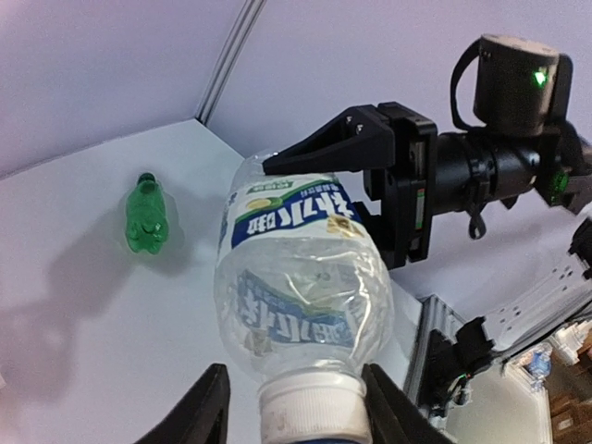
**Which one is more distant from the lens: the spot at (239,92) or the spot at (425,206)?**
the spot at (239,92)

**From the camera's point of view, which is nearer: the spot at (132,420) or the spot at (491,392)?**
The spot at (132,420), I think.

**Between the spot at (501,118) and the spot at (442,344), how much farther out is the latter? I need it in cm.**
Roughly 38.2cm farther from the camera.

